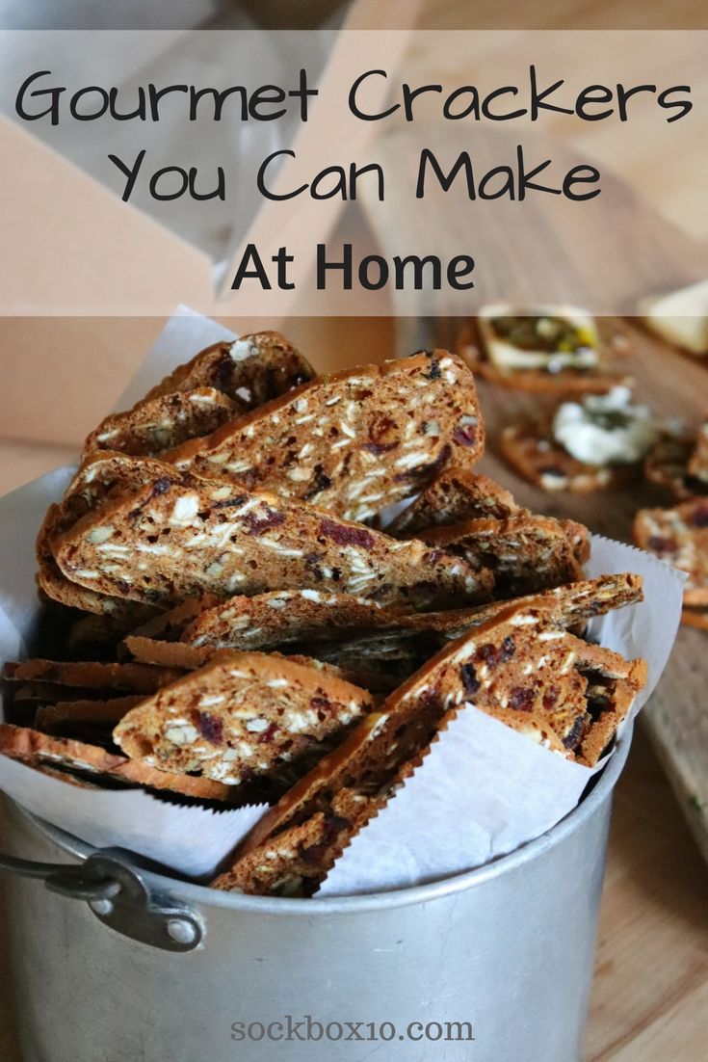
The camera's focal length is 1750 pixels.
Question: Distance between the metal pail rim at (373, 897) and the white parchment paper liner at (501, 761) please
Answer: They're about 3.5 cm apart.

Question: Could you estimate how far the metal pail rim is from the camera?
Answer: Close to 32.8 cm.

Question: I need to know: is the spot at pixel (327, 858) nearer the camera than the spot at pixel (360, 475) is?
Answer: Yes

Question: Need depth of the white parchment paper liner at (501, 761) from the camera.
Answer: Estimated at 32.9 cm.

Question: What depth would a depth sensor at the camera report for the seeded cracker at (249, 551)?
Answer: 36.8 cm or so.

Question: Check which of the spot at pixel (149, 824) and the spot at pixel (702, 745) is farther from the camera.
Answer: The spot at pixel (702, 745) is farther.

